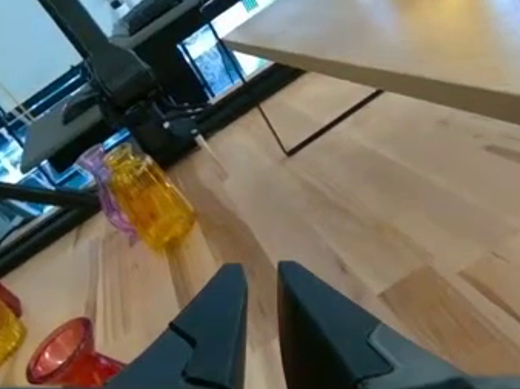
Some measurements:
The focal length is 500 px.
By the rule that equal-sized things look smaller with distance, which of two equal-sized objects at these positions would seem smallest, the yellow vase at (153, 203) or the red vase at (68, 365)?
the yellow vase
To crop the yellow vase at (153, 203) out of this picture while leaving the red vase at (68, 365) in, which edge, right or left, should the crop come from?
right
Suppose a hand passes sideways just in front of the lens, blocking the red vase at (68, 365) later than the yellow vase at (153, 203). From which side, left or right, did it enter?
right
Suppose you tipped the photo onto its side so its top edge faced right. Which of the red vase at (68, 365) or the yellow vase at (153, 203) would sit nearer the left edge?
the red vase
Were both items moved onto the same ray from the camera without changing their distances, which would be the occluder, the yellow vase at (153, 203) or the red vase at (68, 365)?
the red vase
